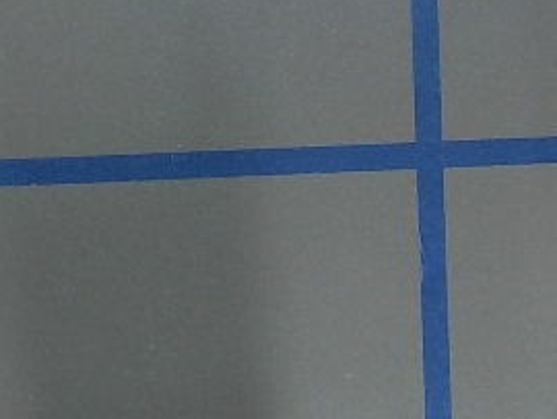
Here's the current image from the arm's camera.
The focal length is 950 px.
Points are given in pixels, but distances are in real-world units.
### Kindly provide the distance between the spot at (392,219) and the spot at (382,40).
roughly 6.8 centimeters

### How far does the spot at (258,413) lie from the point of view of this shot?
roughly 36.3 centimeters

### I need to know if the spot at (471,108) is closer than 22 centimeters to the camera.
nope

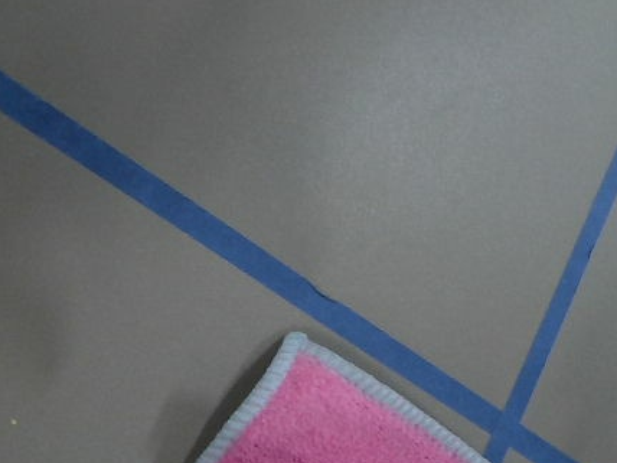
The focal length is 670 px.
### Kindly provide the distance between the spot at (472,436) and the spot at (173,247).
roughly 13.6 centimeters

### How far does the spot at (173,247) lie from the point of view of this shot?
roughly 21.6 centimeters

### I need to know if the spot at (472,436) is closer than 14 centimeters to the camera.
nope

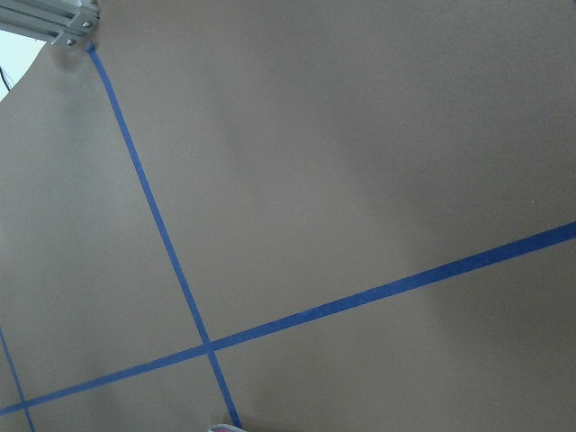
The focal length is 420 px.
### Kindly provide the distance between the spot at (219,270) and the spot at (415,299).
roughly 19.0 centimeters

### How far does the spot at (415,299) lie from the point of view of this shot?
roughly 32.2 centimeters

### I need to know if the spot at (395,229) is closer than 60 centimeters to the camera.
yep

